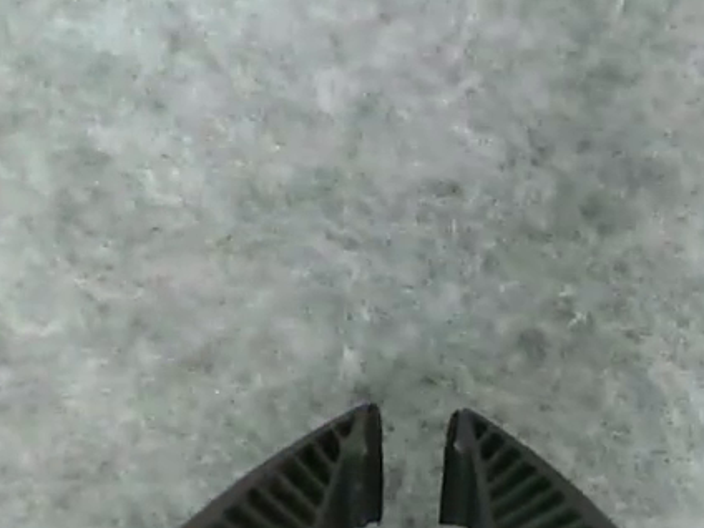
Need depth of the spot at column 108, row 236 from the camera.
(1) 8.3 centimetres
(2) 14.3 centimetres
(2) 14.3 centimetres
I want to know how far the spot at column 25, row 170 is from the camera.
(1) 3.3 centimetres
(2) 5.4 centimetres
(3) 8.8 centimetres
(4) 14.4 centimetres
(4) 14.4 centimetres
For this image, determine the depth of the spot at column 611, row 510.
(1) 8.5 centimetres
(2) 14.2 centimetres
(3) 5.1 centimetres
(2) 14.2 centimetres
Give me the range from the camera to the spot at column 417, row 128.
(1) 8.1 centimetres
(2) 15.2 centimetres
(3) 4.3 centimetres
(2) 15.2 centimetres
